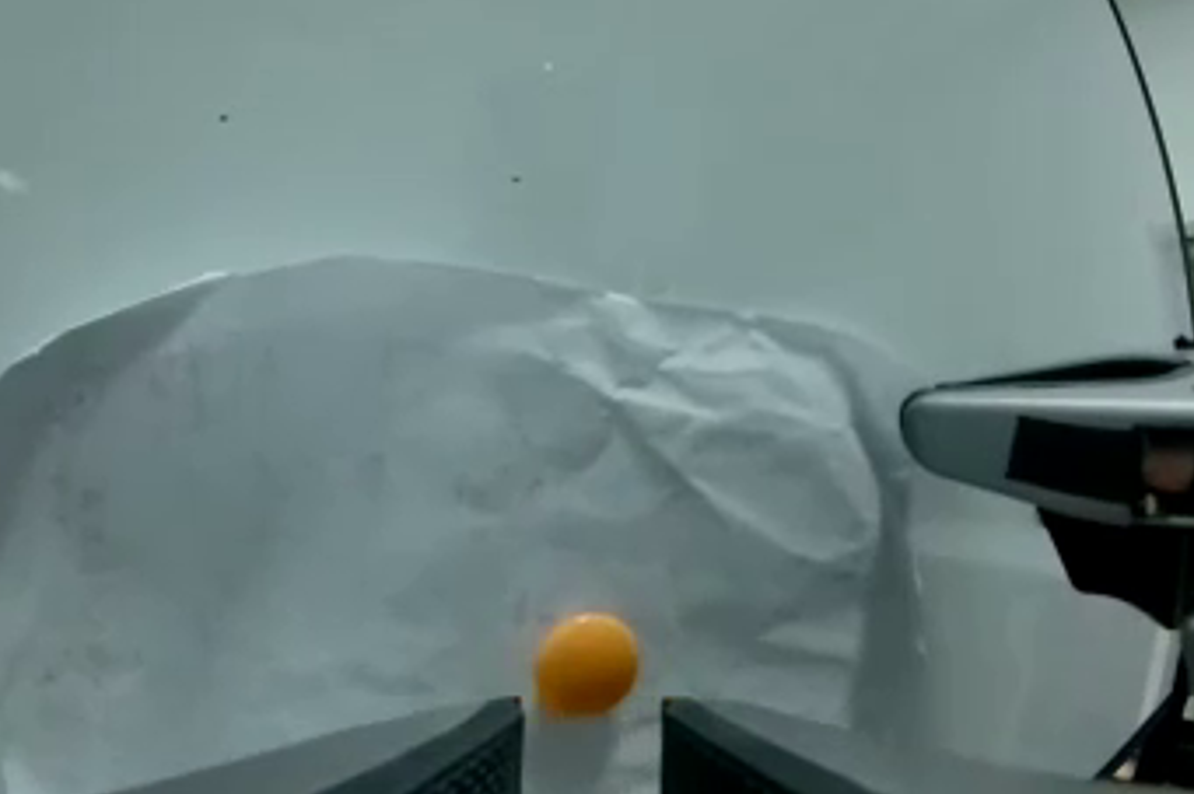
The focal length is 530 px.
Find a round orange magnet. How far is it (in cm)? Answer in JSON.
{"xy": [586, 662], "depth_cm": 13.7}
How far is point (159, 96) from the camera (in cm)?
10.3
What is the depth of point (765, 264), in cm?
16.2
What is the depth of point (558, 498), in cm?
13.9
